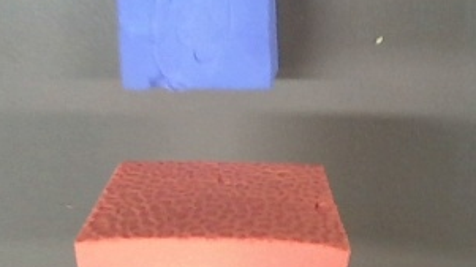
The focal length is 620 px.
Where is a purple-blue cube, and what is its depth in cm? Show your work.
Position in the image: (195, 0)
Edges: (119, 17), (275, 13)
Size in the image = √((275 - 119)² + (17 - 13)²) = 156 px
True size ≈ 6.2 cm
Distance = focal length × true size / size in the image = 620 × 6.2 / 156 = 24.6 cm
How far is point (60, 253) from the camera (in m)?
0.333
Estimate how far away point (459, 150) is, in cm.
30.3
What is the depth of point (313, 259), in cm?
13.2
